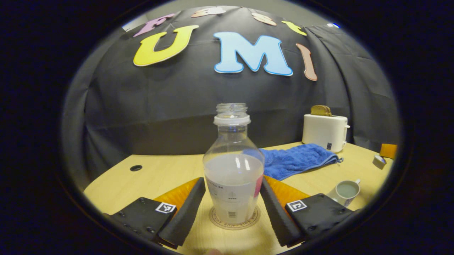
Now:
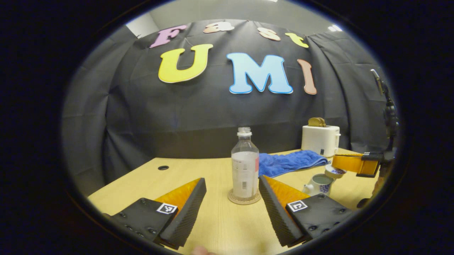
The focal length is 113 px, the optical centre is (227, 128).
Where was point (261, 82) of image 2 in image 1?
[254, 61]
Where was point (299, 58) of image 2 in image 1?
[298, 43]
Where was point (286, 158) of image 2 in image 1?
[288, 155]
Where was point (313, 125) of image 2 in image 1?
[318, 114]
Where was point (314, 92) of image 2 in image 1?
[315, 78]
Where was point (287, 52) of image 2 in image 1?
[284, 37]
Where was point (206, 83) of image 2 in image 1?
[186, 63]
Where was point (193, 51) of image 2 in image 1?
[176, 33]
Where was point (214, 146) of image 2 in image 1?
[195, 139]
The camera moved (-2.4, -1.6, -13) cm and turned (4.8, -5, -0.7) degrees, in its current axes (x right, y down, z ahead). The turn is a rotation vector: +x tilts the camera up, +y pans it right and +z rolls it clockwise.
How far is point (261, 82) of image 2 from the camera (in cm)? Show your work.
Match in image 1: (254, 61)
Lens distortion: too large to triangulate
Depth by eye ≈ 57.2 cm
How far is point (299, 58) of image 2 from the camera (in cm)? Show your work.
Match in image 1: (298, 43)
Lens distortion: too large to triangulate
Depth by eye ≈ 57.3 cm
